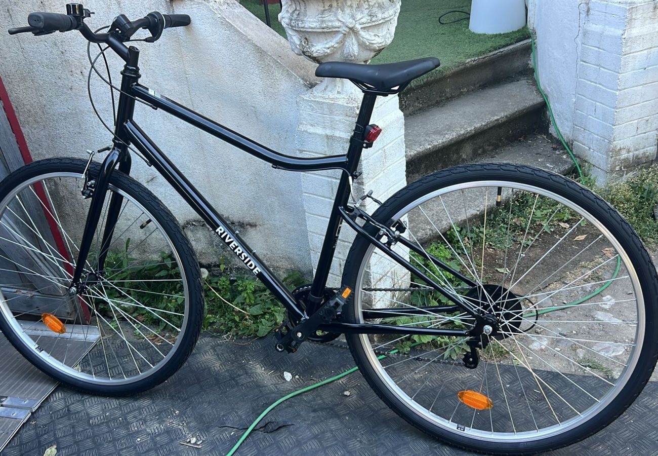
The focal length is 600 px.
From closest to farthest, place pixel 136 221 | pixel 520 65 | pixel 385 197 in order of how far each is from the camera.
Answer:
pixel 385 197 → pixel 136 221 → pixel 520 65

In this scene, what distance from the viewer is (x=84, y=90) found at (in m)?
2.86

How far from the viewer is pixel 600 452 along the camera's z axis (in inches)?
85.5

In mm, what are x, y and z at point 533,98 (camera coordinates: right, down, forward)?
(1248, -790, 3664)

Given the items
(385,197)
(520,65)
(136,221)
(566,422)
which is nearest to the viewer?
(566,422)

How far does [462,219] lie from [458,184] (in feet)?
3.81

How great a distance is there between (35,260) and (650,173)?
10.9 feet

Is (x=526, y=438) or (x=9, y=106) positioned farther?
(x=9, y=106)

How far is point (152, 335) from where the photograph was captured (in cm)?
302

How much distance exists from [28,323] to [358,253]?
6.45 ft

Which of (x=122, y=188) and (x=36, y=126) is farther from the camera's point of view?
(x=36, y=126)

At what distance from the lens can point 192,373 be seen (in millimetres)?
2738

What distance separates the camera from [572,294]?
295cm

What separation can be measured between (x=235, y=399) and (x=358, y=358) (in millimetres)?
643

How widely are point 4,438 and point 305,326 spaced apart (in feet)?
4.41

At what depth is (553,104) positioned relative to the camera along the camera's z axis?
362 centimetres

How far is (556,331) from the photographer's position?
2.73 meters

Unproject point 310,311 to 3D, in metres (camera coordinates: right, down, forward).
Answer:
(-0.07, 0.32, 2.28)

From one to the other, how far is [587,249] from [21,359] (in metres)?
2.94

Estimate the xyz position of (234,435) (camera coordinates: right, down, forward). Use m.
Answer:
(-0.38, 0.83, 2.41)

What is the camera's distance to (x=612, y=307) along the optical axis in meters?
2.84

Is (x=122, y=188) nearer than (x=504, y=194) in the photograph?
Yes

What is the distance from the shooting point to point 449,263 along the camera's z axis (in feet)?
9.75
